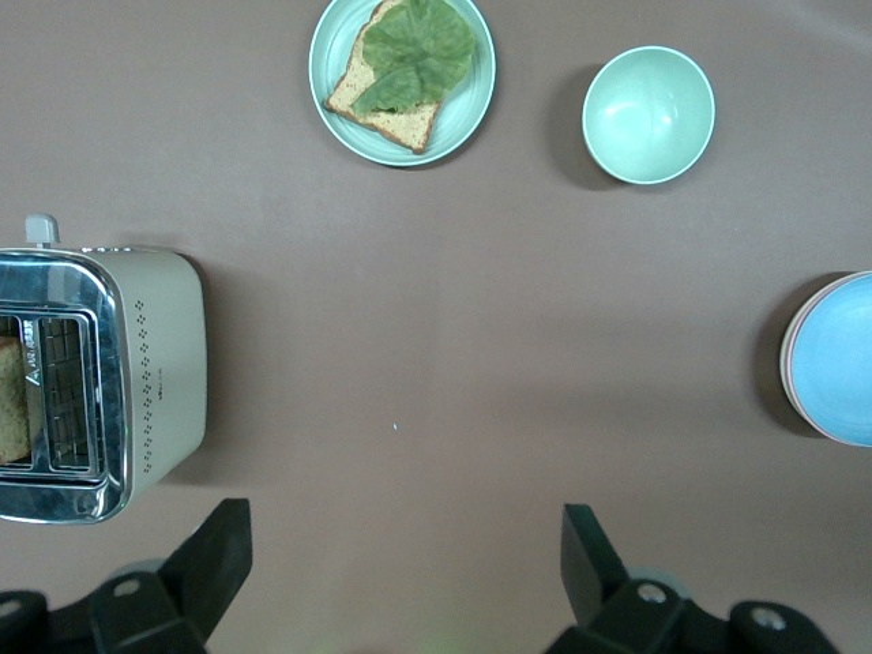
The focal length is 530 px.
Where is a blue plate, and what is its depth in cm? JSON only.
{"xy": [837, 359], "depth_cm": 59.8}
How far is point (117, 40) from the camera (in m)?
0.576
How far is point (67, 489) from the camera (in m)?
0.477
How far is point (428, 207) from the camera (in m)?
0.600
